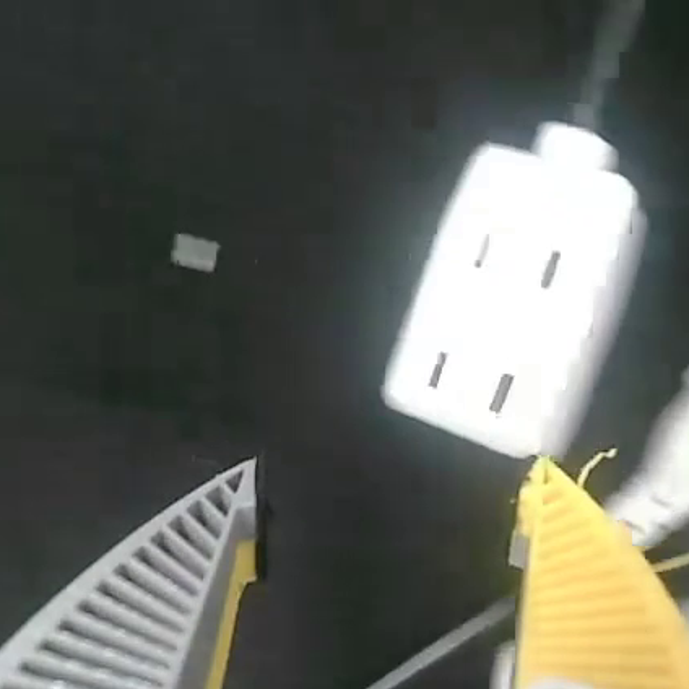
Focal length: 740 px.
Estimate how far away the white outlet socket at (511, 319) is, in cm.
12.3
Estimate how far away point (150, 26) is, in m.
0.142
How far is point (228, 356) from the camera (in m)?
0.151
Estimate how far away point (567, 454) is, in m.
0.145
